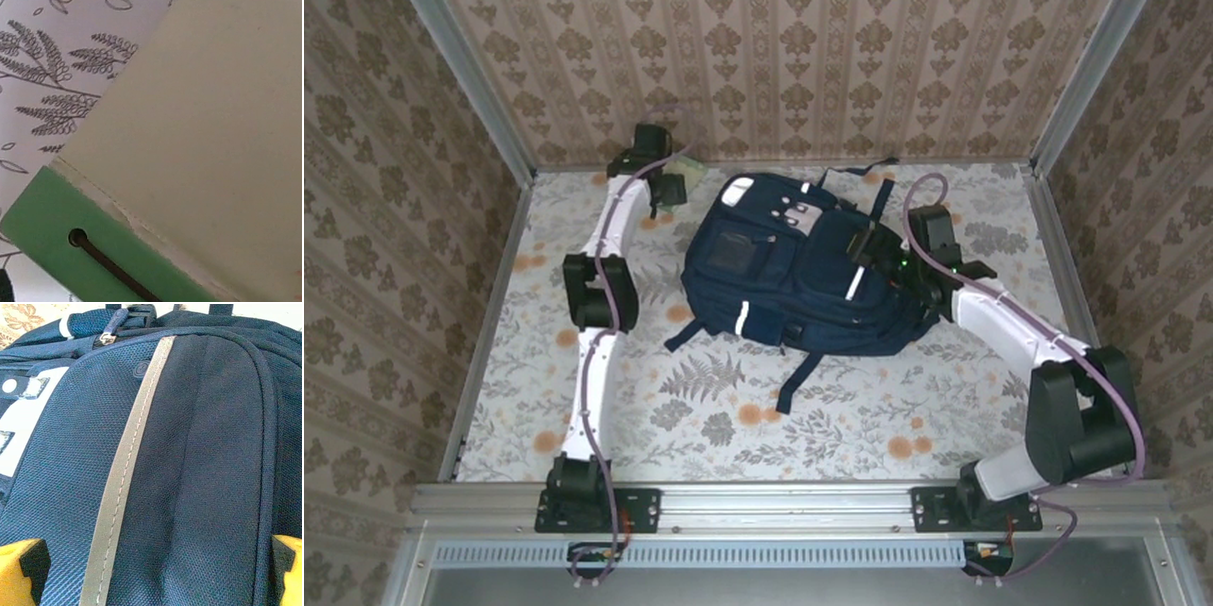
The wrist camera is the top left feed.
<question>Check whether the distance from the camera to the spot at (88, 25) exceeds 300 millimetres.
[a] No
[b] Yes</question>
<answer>a</answer>
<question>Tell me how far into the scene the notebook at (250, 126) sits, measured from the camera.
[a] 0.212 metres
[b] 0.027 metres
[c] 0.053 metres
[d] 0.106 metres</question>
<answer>d</answer>
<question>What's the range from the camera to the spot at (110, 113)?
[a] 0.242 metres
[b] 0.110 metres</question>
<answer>b</answer>
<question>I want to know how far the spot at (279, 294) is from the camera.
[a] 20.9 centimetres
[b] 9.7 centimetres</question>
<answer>b</answer>
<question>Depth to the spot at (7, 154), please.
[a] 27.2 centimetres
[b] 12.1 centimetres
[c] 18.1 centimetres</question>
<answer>b</answer>
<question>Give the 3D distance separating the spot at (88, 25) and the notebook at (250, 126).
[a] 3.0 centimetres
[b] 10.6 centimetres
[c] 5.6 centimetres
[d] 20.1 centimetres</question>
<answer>c</answer>
